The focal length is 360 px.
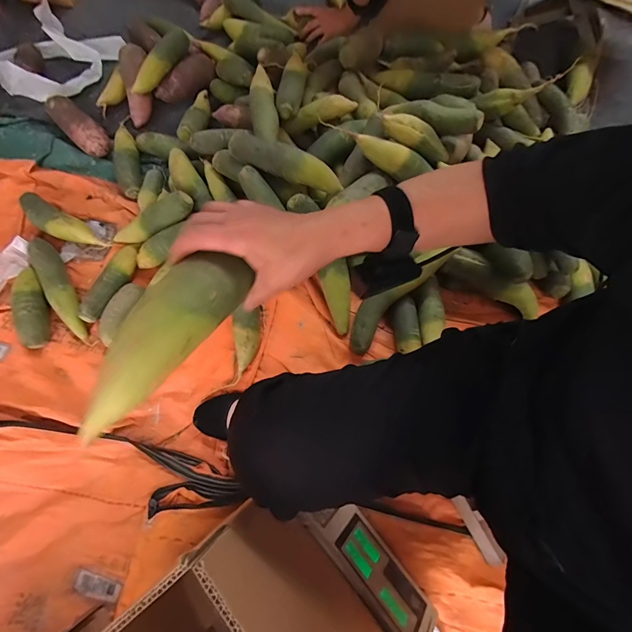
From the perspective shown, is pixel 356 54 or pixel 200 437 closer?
pixel 200 437

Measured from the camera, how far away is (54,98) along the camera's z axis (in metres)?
0.96

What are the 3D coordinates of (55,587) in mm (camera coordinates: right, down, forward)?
(-467, 487, 648)

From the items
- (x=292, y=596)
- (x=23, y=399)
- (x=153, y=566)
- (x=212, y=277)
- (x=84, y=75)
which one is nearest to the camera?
(x=212, y=277)

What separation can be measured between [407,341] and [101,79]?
3.780 feet

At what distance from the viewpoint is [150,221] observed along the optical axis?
0.78 meters

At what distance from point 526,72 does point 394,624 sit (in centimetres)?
128.0

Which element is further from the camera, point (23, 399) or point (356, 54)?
point (356, 54)

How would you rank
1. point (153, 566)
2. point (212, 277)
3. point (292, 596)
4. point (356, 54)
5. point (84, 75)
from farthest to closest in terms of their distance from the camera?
point (84, 75), point (356, 54), point (153, 566), point (292, 596), point (212, 277)

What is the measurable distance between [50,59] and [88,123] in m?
0.39

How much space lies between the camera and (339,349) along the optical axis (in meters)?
0.78

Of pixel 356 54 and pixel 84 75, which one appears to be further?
pixel 84 75

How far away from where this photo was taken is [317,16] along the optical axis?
1.06 meters

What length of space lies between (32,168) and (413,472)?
44.52 inches

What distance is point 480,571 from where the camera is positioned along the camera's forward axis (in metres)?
0.64

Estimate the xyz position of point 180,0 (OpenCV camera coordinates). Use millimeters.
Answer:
(-446, -1043, 1196)

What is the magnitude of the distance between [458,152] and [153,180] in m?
0.73

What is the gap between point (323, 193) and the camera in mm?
812

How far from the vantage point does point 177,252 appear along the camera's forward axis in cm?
30.9

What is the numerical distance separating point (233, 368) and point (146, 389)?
0.51 meters

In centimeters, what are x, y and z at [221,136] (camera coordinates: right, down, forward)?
(-20.6, -39.1, 78.7)

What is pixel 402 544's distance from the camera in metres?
0.65

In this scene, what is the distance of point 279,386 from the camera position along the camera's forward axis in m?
0.34
